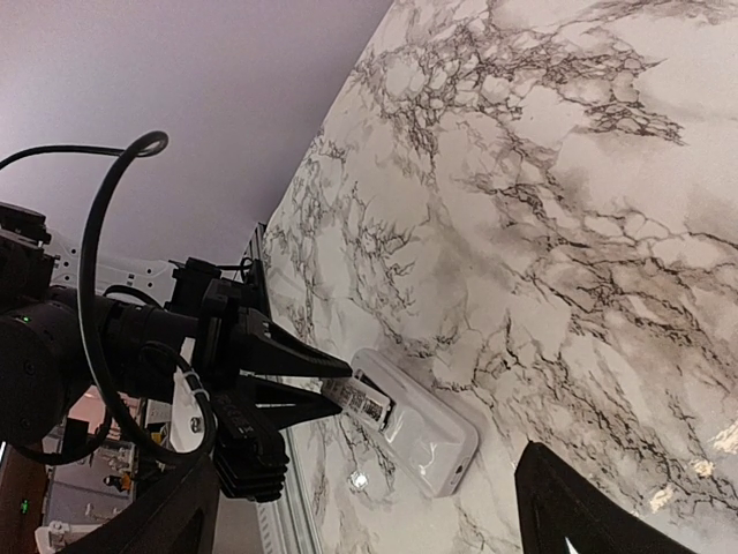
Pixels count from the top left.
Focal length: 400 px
What is the distance between the camera and pixel x=332, y=305? Give it in centimetres.
=> 39.8cm.
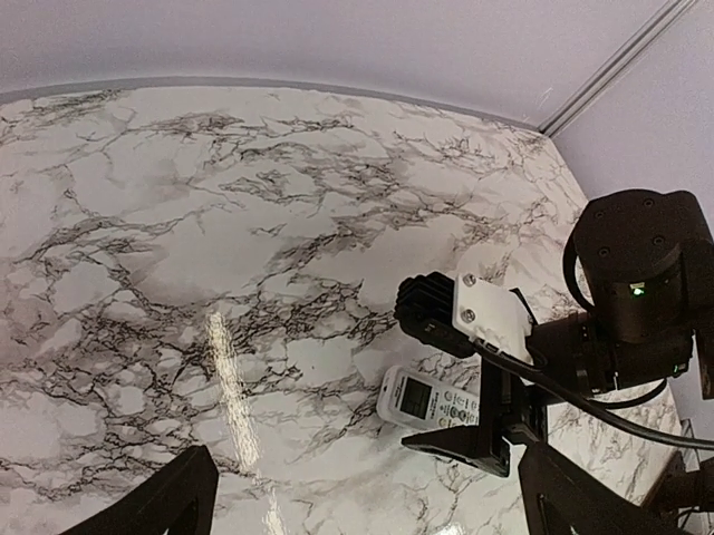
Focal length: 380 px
What is the distance between the camera and pixel x=646, y=341? Give it in centimetres.
=> 15.6cm.
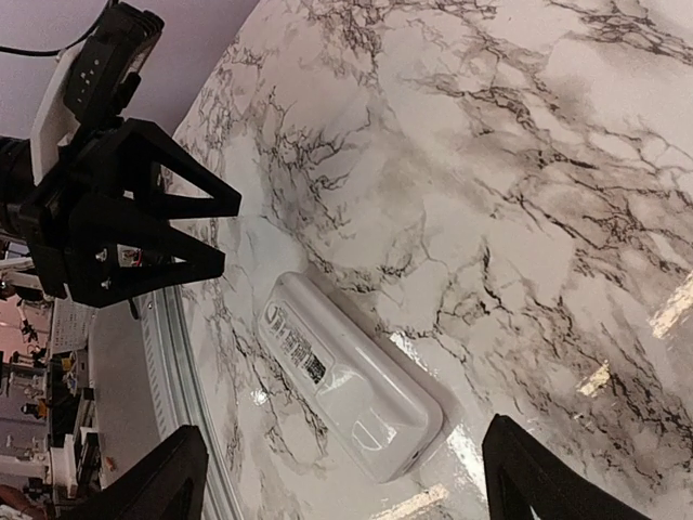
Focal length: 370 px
What is the distance between the camera and pixel x=425, y=87? Give it in centimetres.
=> 20.0cm.
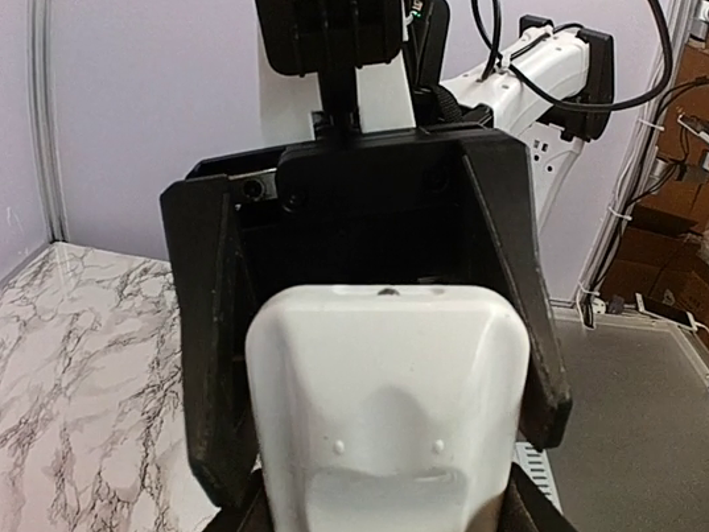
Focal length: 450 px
What is the distance between the camera and pixel x=527, y=81? Give it in centimetres.
=> 29.2cm.
